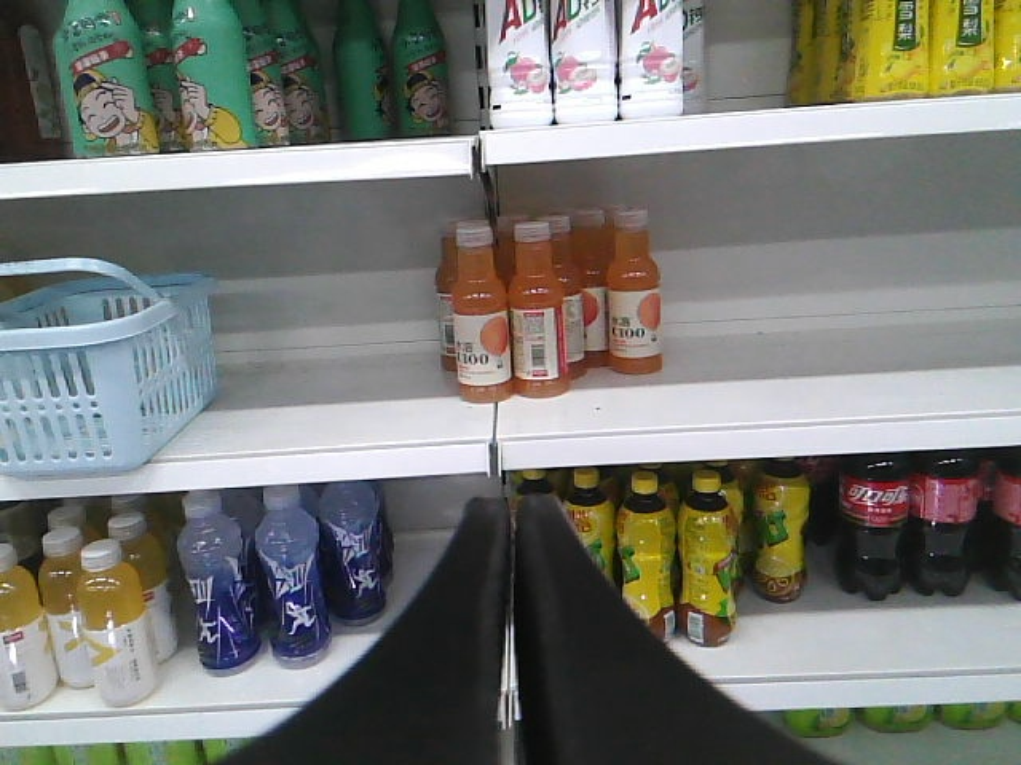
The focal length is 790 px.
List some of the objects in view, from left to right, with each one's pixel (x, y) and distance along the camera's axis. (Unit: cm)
yellow bottle: [59, 574]; 88.6 cm
light blue plastic basket: [98, 375]; 73.2 cm
green bottle: [99, 58]; 71.0 cm
yellow bottle: [142, 552]; 91.5 cm
green bottle: [158, 72]; 76.1 cm
green bottle: [208, 40]; 72.4 cm
green bottle: [264, 66]; 81.5 cm
green bottle: [305, 102]; 90.8 cm
green bottle: [359, 53]; 95.5 cm
green bottle: [420, 69]; 94.5 cm
orange juice bottle: [479, 297]; 87.0 cm
orange juice bottle: [535, 292]; 87.4 cm
orange juice bottle: [568, 273]; 92.0 cm
orange juice bottle: [591, 246]; 97.4 cm
orange juice bottle: [632, 276]; 93.5 cm
dark cola bottle: [873, 488]; 94.1 cm
yellow package: [892, 45]; 76.5 cm
dark cola bottle: [946, 491]; 93.7 cm
yellow package: [961, 37]; 75.8 cm

